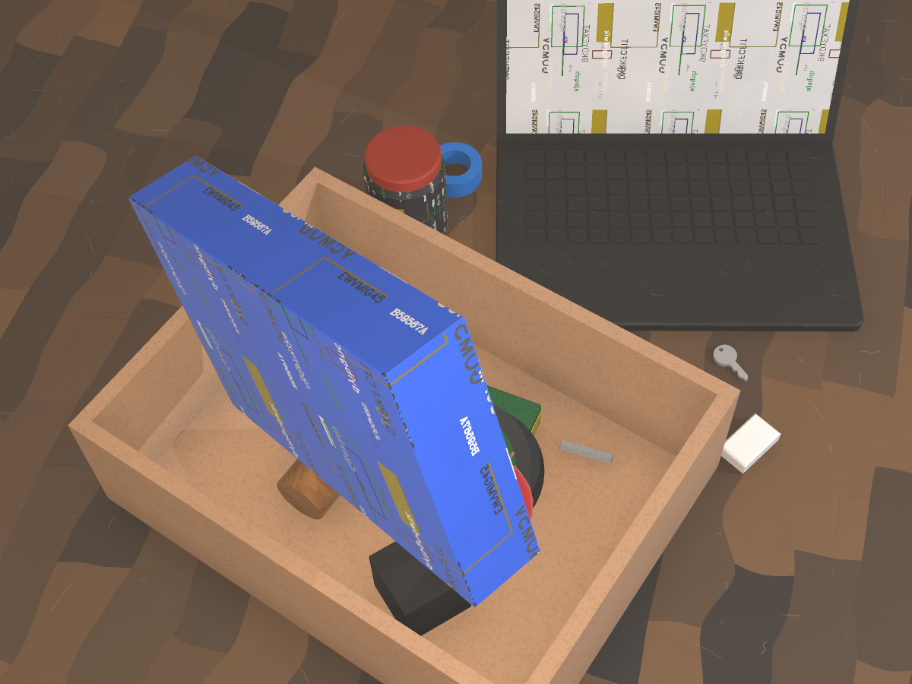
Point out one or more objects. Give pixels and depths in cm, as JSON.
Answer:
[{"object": "key", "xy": [729, 359], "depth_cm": 112.3}, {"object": "jar", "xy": [408, 174], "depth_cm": 112.0}]

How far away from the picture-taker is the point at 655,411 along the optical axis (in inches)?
40.98

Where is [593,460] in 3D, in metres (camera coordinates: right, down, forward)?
(0.113, 0.098, 1.074)

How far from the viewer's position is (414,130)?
45.19 inches

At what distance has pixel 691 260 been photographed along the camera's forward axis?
117.2 centimetres

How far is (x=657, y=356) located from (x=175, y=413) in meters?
0.395

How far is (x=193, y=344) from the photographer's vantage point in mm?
1045

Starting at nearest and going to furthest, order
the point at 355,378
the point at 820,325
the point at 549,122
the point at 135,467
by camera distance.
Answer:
the point at 355,378 → the point at 135,467 → the point at 820,325 → the point at 549,122

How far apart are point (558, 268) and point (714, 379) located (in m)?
0.238

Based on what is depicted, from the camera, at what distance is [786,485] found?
1.060m

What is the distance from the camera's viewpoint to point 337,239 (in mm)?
1146

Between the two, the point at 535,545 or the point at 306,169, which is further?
the point at 306,169

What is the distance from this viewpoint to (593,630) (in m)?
0.913

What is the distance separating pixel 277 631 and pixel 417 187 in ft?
1.278

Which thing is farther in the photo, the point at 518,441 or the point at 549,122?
the point at 549,122

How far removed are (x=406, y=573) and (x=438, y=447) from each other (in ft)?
0.833

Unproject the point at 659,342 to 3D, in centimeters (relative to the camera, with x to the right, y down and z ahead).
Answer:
(17.7, 0.0, 113.9)

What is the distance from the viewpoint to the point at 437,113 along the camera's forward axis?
1294 millimetres
